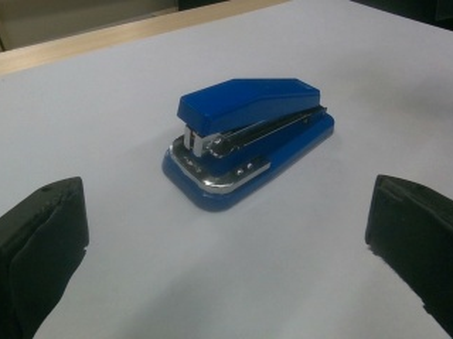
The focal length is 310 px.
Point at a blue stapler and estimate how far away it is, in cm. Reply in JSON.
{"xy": [256, 120], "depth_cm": 18.1}
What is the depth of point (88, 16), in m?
1.382
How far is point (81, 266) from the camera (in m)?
0.153
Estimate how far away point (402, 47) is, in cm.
36.9
